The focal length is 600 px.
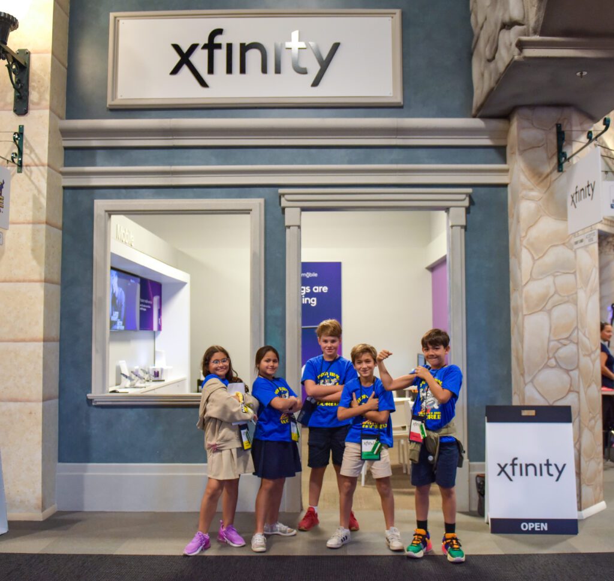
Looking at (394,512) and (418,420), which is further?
(394,512)

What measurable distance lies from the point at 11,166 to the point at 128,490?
2.54m

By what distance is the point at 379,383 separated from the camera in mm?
3646

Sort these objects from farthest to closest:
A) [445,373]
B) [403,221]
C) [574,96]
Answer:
1. [403,221]
2. [574,96]
3. [445,373]

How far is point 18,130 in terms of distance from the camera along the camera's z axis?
441 centimetres

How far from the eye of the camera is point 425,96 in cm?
468

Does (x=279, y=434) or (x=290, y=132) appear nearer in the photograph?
(x=279, y=434)

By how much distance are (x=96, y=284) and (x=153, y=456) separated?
1.38m

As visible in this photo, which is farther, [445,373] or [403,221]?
[403,221]

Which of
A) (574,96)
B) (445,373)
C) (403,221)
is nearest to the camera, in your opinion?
(445,373)

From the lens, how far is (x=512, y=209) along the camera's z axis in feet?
14.8

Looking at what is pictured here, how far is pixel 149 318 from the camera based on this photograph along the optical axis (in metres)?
7.65

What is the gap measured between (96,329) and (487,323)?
2982mm

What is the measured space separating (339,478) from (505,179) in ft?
8.42

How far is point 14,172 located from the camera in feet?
14.4

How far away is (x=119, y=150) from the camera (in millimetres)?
4688

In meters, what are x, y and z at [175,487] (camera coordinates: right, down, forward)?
(-0.97, 1.47, 4.45)

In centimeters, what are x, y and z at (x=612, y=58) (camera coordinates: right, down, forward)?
(191, -145, 374)

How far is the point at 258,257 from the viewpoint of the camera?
14.9ft

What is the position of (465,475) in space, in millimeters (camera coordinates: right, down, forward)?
(1177, 1372, 4438)

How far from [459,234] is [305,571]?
8.65 ft

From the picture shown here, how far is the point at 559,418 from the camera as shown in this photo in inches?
155

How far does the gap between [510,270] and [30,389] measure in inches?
144
